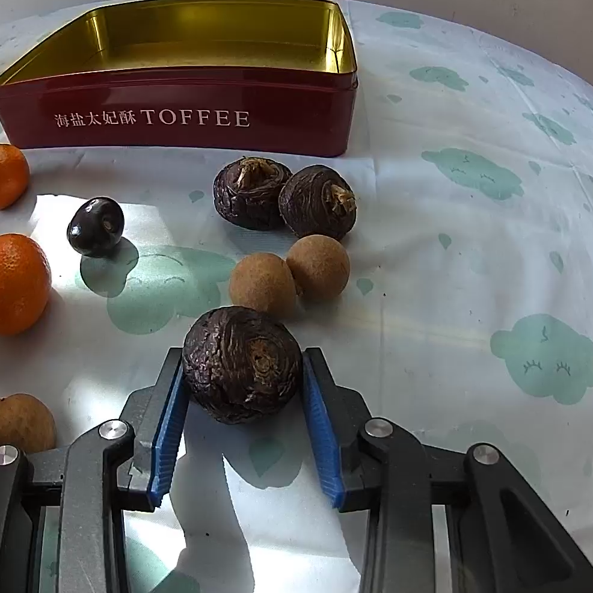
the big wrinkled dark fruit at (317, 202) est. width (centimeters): 3.2
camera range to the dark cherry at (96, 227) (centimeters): 14.6
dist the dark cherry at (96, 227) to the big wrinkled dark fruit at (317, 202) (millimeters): 91
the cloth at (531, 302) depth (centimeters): 13.8
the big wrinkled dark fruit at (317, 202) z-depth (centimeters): 14.3
